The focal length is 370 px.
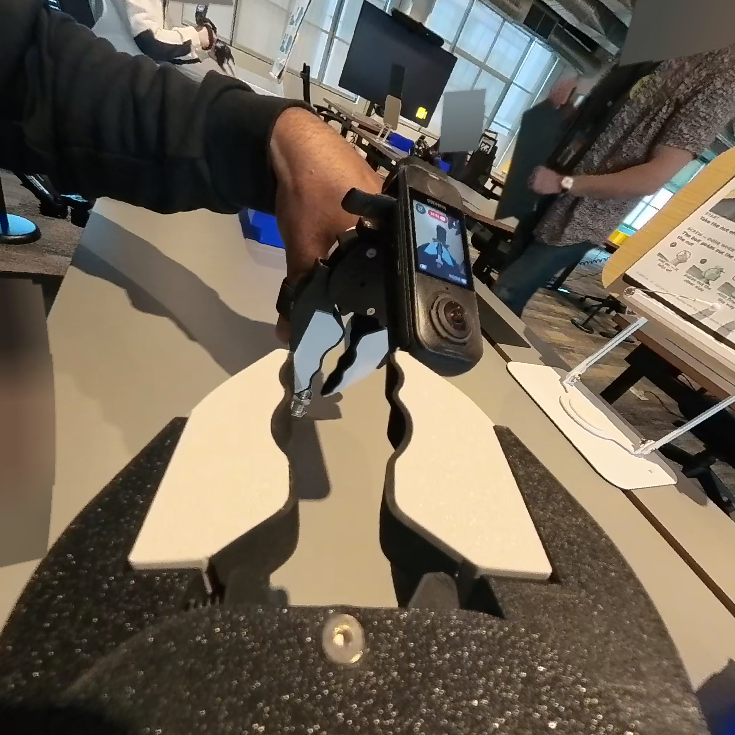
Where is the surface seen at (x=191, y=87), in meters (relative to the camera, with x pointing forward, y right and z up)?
(0.267, -0.131, 0.204)

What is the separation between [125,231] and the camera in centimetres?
44.6

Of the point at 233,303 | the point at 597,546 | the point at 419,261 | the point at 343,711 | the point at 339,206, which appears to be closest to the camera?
the point at 343,711

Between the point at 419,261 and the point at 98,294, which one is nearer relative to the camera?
the point at 419,261

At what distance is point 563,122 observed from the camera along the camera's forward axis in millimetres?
1506

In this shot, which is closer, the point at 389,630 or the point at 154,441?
the point at 389,630

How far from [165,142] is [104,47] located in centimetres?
8.5

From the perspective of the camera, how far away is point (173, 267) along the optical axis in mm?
428

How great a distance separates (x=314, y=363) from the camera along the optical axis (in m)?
0.276

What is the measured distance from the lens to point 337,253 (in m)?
0.225

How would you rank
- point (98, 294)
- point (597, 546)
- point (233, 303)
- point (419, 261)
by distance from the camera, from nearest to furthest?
1. point (597, 546)
2. point (419, 261)
3. point (98, 294)
4. point (233, 303)

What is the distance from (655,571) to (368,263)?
15.72 inches

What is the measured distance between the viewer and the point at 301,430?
31.8 cm

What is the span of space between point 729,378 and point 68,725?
2.038 feet

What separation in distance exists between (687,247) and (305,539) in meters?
0.607

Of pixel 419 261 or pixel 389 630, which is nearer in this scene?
pixel 389 630

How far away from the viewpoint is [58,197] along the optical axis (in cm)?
50.9

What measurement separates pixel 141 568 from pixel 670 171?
1760 millimetres

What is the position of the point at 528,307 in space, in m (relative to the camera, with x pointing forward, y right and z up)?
(3.871, 1.565, 0.599)

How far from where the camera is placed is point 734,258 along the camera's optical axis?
0.496 m

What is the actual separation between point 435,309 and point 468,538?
4.48 inches

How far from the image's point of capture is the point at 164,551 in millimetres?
59

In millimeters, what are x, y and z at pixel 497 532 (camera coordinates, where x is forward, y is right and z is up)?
(67, 22, -29)
